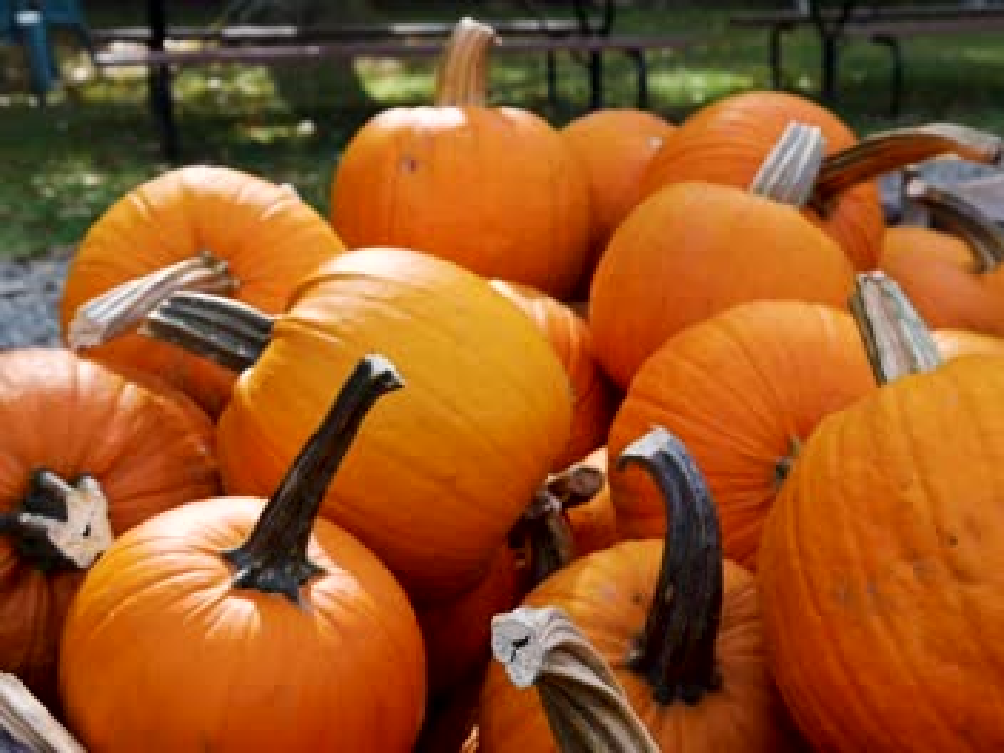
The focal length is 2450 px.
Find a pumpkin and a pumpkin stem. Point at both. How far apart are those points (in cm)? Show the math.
Pumpkin: at (415, 440), depth ≈ 149.0 cm
Pumpkin stem: at (680, 577), depth ≈ 135.4 cm
Difference across the image ≈ 17.6 cm
Depth difference = 149.0 - 135.4 = 13.6 cm
Straight-line distance = sqrt(difference across the image^2 + depth difference^2) = sqrt(17.6^2 + 13.6^2) = 22.2 cm
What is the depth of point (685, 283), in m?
1.77
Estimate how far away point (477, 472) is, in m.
1.51
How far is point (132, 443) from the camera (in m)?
1.56
